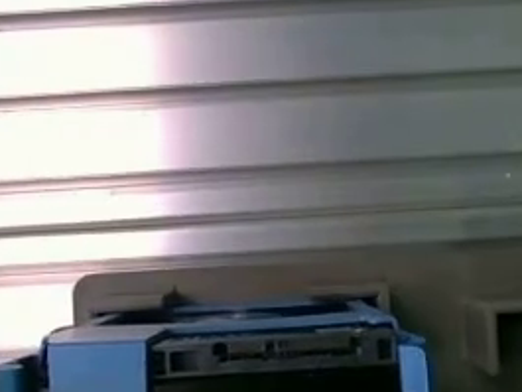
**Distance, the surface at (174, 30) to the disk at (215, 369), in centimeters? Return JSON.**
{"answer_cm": 20.5}

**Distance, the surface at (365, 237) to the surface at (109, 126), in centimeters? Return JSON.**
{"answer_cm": 13.1}

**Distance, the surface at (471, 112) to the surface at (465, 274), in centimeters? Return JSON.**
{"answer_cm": 7.6}

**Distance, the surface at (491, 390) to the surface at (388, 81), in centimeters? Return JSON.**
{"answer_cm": 15.1}

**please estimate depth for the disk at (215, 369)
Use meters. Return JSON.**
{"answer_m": 0.209}

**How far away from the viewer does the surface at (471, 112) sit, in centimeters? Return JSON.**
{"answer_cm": 36.4}

